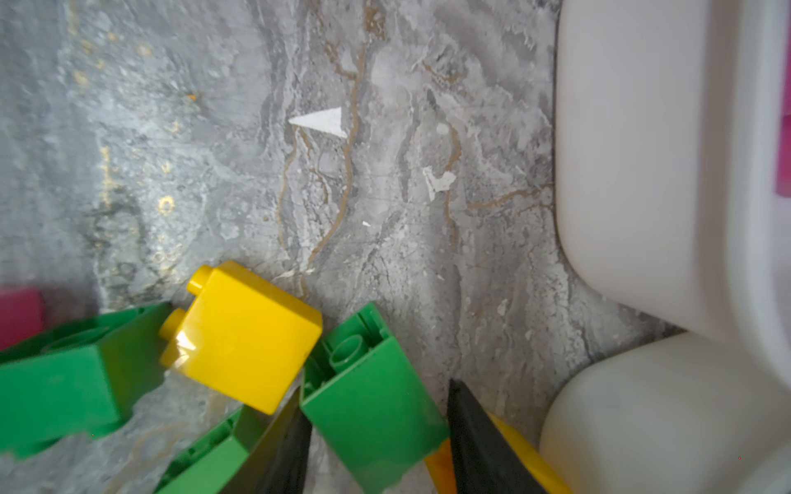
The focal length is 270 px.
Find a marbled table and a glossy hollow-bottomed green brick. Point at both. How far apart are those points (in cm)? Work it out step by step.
Marbled table: at (385, 192), depth ≈ 10.7 cm
Glossy hollow-bottomed green brick: at (372, 401), depth ≈ 8.0 cm
Gap across the image ≈ 6.2 cm
Depth gap = 10.7 - 8.0 = 2.7 cm
Distance = √(gap across the image² + depth gap²) = √(6.2² + 2.7²) = 6.8 cm
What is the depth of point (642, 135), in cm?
7.6
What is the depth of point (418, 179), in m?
0.11
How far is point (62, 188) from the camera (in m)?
0.09
